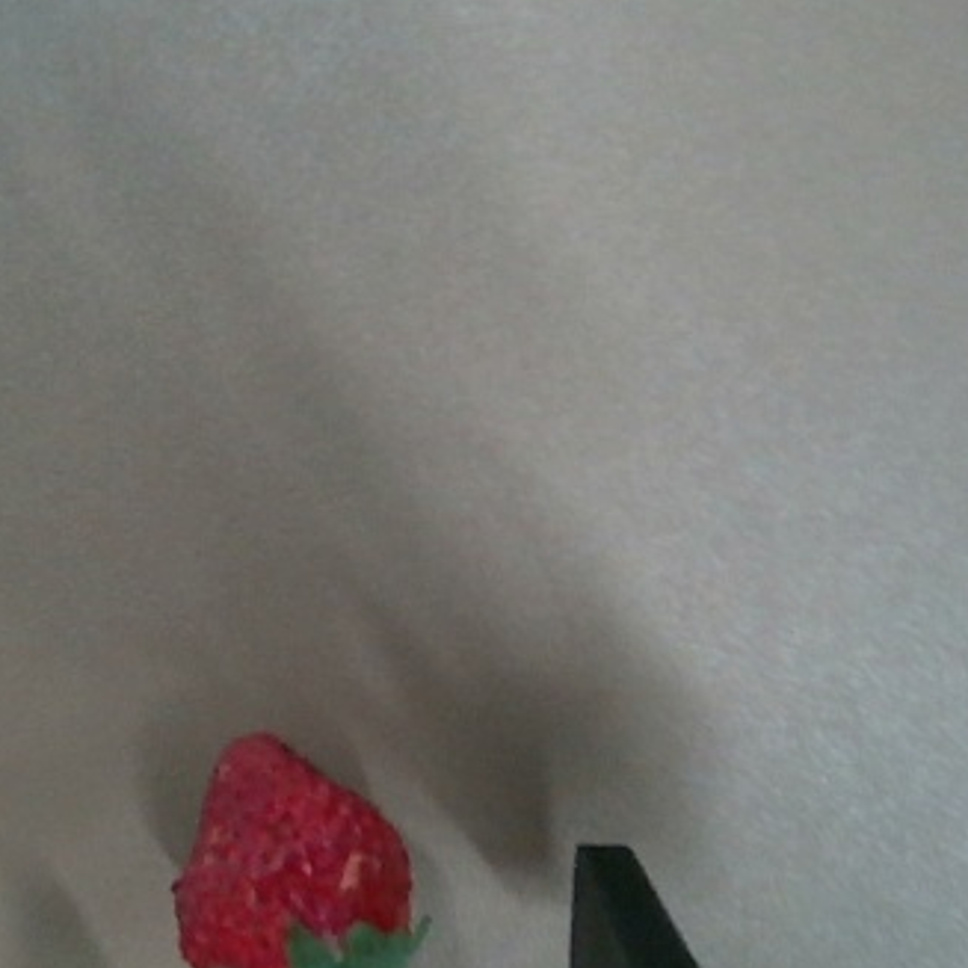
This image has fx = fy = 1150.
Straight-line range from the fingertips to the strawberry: 2.7 cm.
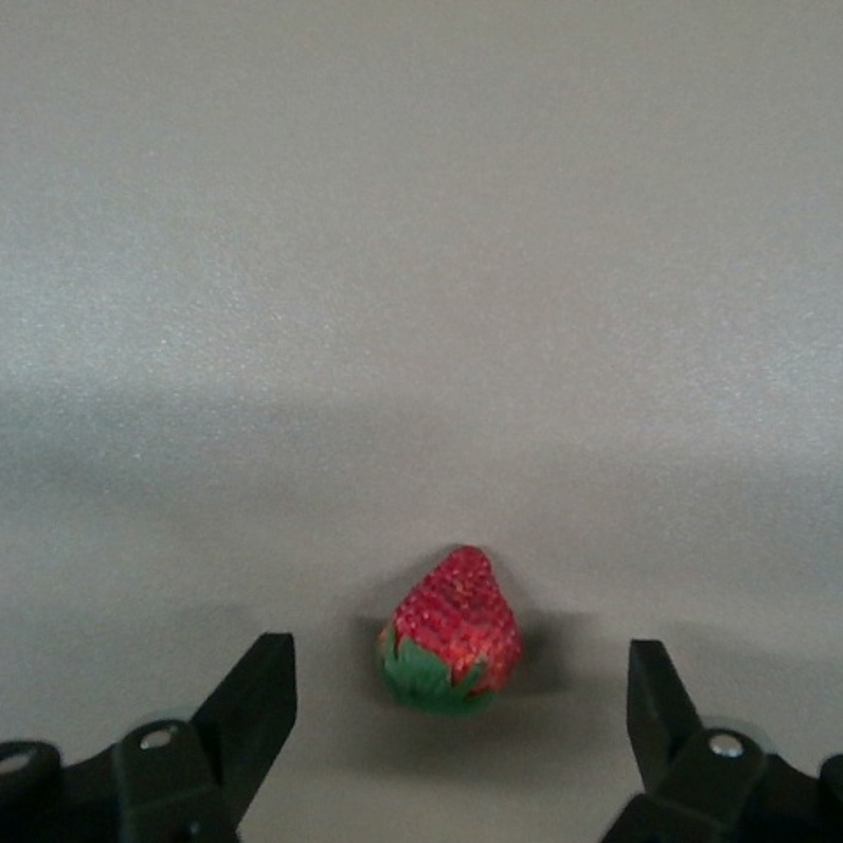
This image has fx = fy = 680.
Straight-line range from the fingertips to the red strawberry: 2.7 cm.
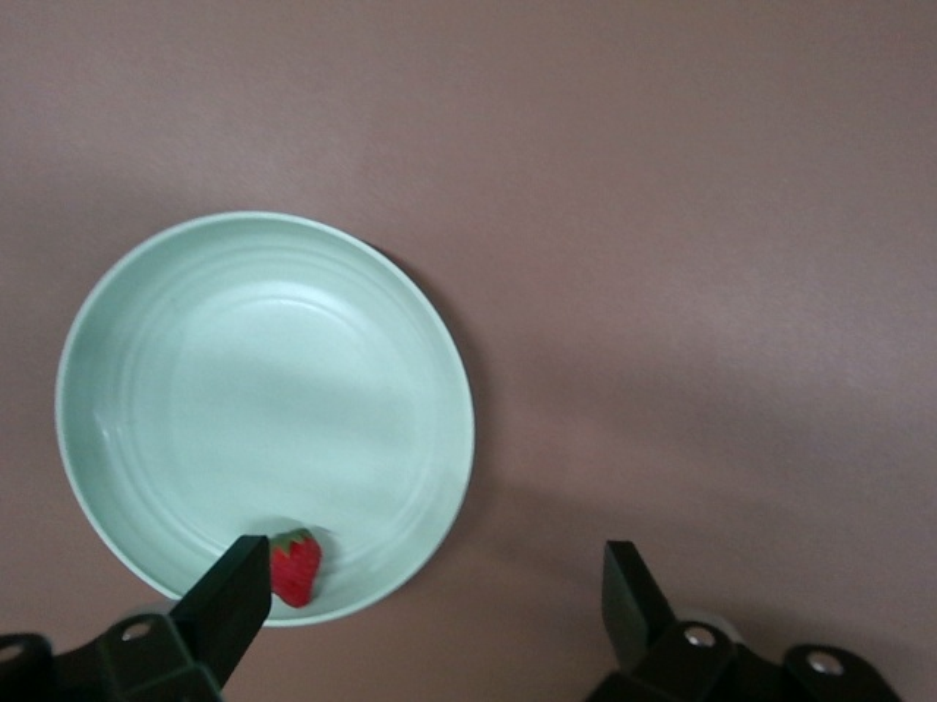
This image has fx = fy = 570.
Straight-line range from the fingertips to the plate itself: 16.3 cm.
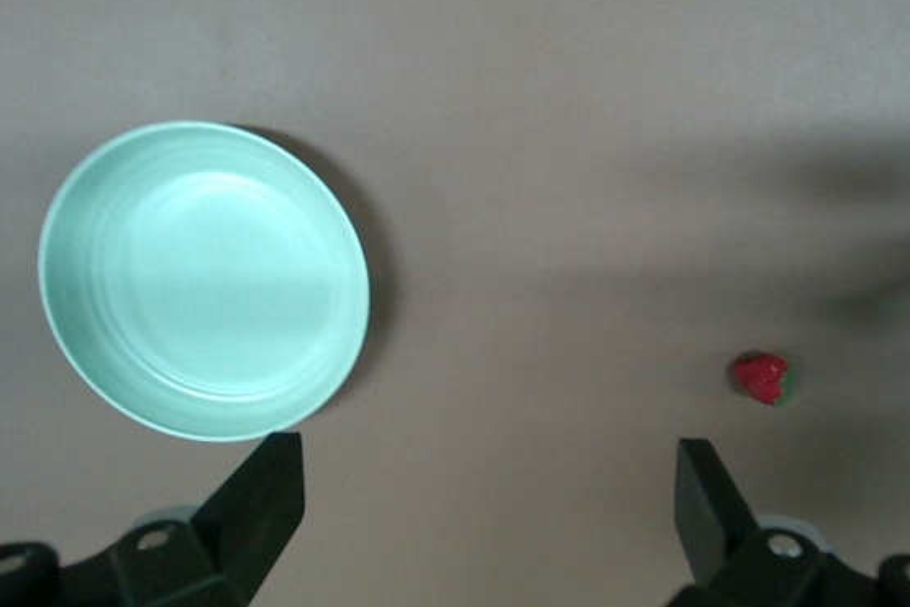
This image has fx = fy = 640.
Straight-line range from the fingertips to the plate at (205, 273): 30.9 cm.
